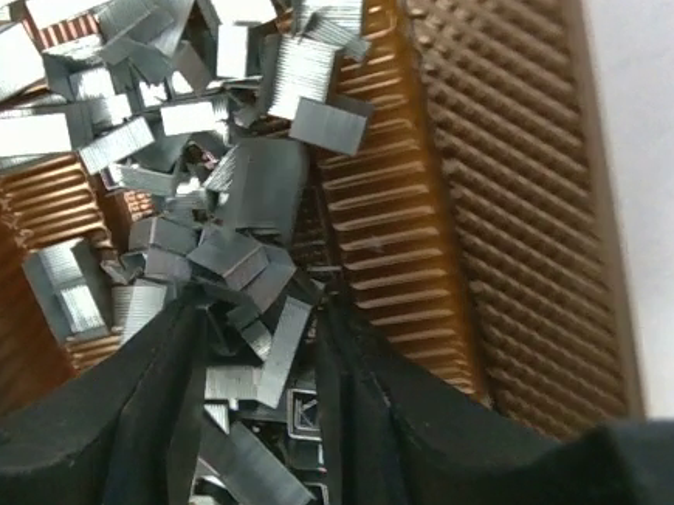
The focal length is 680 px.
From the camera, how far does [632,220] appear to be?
0.14m

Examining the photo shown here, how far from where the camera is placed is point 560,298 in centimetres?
10.3

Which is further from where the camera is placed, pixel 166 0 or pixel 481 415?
pixel 166 0

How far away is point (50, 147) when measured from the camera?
5.33 inches

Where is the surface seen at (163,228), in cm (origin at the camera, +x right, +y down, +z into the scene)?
(-3.6, -0.5, 13.8)

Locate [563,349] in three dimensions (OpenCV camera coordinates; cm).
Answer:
(3.4, 1.5, 10.6)

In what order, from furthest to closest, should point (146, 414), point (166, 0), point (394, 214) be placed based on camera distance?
point (394, 214) > point (166, 0) > point (146, 414)

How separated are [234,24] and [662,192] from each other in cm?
9.0

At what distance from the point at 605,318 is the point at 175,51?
8.7 centimetres

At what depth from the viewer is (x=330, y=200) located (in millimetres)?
142

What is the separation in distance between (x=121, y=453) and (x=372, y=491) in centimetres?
2.9

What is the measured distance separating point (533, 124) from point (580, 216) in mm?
15

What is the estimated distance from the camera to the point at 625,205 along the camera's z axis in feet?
0.46

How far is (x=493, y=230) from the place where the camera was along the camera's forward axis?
100mm

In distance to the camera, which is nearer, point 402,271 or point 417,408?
point 417,408

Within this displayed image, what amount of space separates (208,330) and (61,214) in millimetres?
43

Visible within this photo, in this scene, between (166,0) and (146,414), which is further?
(166,0)

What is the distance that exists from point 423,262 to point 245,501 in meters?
0.07

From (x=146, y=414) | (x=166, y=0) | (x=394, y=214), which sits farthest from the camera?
(x=394, y=214)

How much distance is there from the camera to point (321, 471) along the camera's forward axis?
0.16m

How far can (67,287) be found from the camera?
14.9cm

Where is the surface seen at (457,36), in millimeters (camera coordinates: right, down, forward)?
(16, -29, 92)

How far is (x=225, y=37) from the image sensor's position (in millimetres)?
124
